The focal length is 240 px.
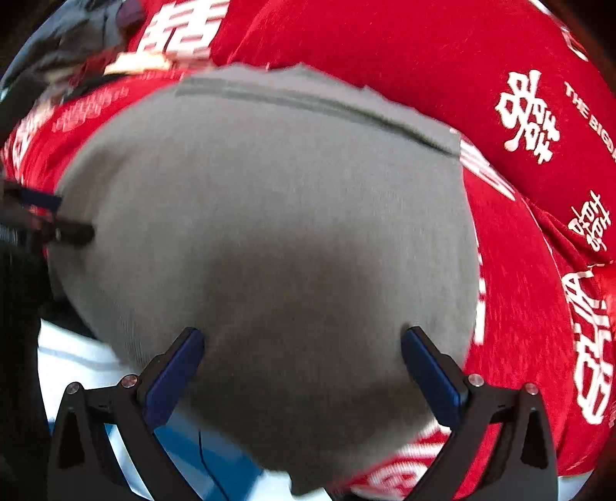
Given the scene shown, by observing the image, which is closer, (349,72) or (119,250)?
(119,250)

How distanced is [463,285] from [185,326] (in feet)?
0.56

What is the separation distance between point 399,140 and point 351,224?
0.442 ft

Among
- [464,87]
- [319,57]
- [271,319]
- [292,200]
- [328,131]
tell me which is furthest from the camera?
[319,57]

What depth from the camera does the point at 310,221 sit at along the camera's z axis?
143 millimetres

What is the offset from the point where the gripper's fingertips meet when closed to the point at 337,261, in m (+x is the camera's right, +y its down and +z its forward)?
(0.017, -0.036, 0.002)

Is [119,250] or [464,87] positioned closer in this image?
[119,250]

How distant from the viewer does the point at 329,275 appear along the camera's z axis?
12.7cm

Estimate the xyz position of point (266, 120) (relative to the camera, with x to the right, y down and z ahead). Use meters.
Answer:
(-0.037, -0.141, 0.206)

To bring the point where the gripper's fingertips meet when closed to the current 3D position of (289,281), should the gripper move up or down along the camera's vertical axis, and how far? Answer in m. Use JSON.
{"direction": "up", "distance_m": 0.026}

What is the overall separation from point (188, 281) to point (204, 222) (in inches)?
1.60

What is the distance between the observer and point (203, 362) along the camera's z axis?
9.9cm

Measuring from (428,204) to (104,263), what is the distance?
0.24 meters

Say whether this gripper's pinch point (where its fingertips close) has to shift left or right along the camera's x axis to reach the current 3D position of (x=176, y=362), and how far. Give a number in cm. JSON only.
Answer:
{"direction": "left", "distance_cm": 5.3}

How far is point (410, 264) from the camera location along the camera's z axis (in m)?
0.14

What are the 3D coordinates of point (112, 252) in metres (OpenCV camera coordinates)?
(-0.125, -0.006, 0.118)

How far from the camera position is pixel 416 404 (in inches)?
3.76

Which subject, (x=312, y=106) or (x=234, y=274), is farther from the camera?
(x=312, y=106)

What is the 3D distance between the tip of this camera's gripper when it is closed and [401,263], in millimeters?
68

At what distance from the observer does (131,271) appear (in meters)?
0.12

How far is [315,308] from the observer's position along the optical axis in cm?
11.7

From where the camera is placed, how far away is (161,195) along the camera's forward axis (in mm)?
146

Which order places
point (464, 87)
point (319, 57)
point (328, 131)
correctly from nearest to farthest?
point (328, 131) < point (464, 87) < point (319, 57)

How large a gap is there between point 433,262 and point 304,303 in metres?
0.09

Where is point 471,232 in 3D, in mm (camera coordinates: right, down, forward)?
(136, -23, 158)

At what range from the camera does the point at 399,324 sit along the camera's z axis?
4.60 inches

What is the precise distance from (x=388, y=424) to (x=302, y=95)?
0.32 m
